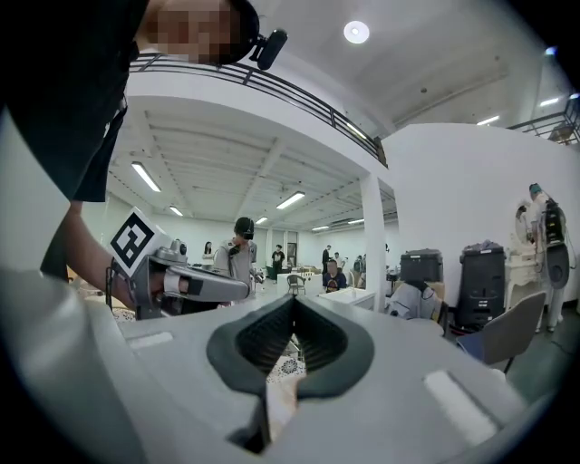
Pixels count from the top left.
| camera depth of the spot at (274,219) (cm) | 570.7 |
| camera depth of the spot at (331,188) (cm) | 317.0 |
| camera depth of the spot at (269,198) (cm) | 370.4 |
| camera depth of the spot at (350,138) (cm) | 217.7 |
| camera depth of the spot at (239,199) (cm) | 375.0 |
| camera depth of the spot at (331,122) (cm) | 197.6 |
